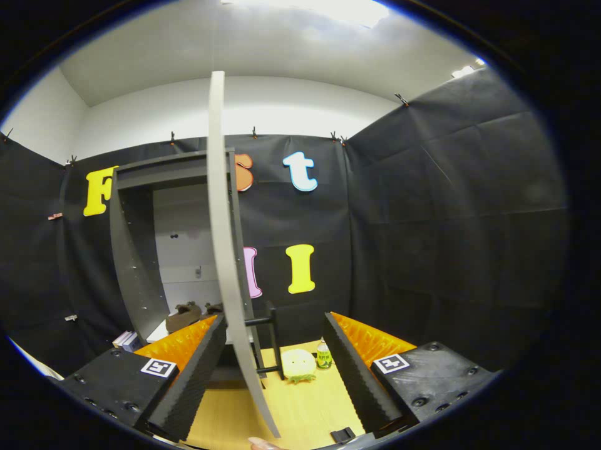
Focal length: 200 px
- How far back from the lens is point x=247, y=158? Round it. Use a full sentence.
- Point x=247, y=158 has a depth from the camera of 100 centimetres.
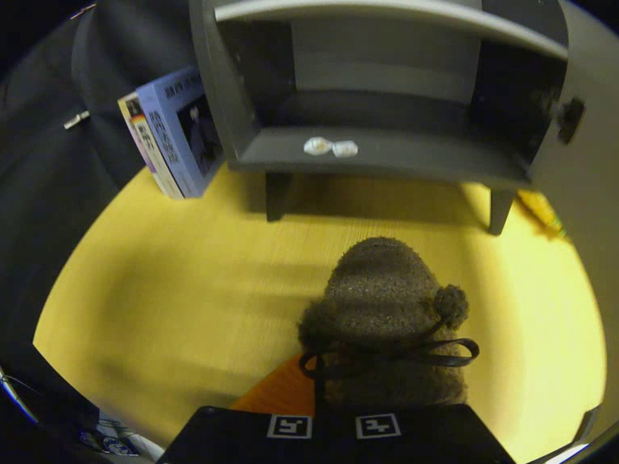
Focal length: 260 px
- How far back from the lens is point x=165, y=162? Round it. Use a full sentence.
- Point x=165, y=162 has a depth from the camera of 36 centimetres.
